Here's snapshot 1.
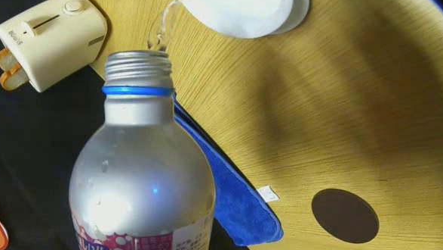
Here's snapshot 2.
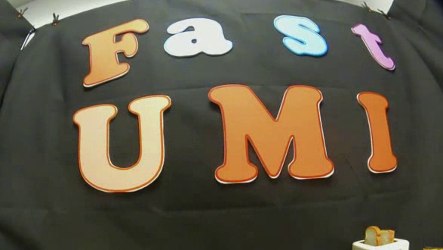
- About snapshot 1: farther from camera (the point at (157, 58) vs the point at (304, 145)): The point at (304, 145).
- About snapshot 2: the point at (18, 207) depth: 0.540 m.
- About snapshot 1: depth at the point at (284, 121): 0.318 m.
